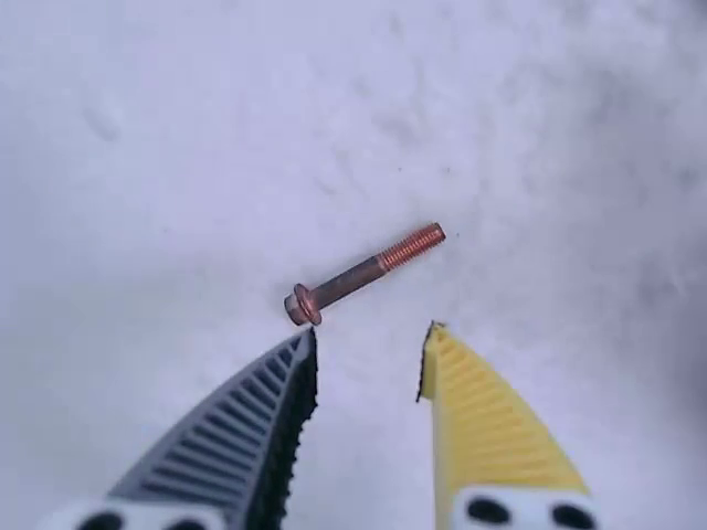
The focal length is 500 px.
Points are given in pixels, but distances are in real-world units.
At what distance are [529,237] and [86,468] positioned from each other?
0.249 metres

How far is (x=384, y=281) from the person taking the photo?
221 mm

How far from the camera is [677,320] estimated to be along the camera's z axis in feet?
0.716

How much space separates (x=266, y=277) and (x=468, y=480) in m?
0.156

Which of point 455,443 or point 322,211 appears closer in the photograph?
point 455,443

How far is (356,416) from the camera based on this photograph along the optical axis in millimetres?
243

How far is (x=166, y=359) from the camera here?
0.784 ft

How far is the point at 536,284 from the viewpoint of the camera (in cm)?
21.7

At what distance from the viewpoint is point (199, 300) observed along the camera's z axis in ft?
0.750

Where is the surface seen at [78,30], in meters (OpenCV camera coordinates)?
(-0.108, -0.092, 0.195)

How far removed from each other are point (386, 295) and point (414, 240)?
0.030 m

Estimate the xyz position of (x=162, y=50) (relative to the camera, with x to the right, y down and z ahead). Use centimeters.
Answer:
(-7.5, -8.4, 19.5)

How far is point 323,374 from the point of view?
0.778ft

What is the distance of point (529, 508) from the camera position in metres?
0.075

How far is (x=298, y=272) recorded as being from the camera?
0.222 metres

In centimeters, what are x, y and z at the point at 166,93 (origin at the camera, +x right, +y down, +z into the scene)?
(-7.6, -6.9, 20.0)

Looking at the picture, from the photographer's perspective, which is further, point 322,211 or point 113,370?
point 113,370

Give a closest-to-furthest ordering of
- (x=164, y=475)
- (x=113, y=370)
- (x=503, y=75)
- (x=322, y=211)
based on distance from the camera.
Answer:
(x=164, y=475) < (x=503, y=75) < (x=322, y=211) < (x=113, y=370)

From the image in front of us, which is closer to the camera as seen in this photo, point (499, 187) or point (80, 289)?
point (499, 187)

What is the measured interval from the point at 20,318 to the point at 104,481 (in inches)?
3.80

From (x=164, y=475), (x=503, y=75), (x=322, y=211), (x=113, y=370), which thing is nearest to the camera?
(x=164, y=475)

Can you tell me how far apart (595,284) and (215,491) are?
7.40 inches

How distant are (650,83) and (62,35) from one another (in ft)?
0.748
